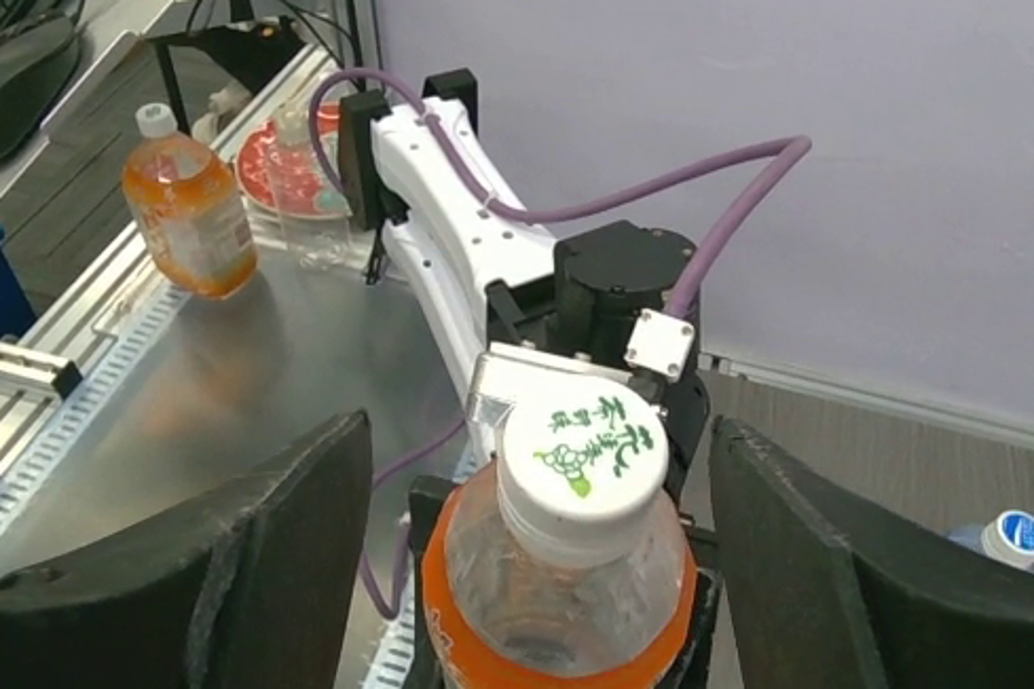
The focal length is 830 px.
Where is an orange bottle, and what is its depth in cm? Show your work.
Location: (180, 187)
Edges: (145, 106), (226, 294)
Span in the image = sqrt((226 - 145)^2 + (294 - 106)^2) = 205 px
Actual span ≈ 20.2 cm
Distance = focal length * actual span / span in the image = 830 * 20.2 / 205 = 81.8 cm
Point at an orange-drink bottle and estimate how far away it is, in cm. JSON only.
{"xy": [557, 565], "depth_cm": 15.2}
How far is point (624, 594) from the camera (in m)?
0.17
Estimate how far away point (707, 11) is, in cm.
64.6
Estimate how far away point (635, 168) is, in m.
0.77
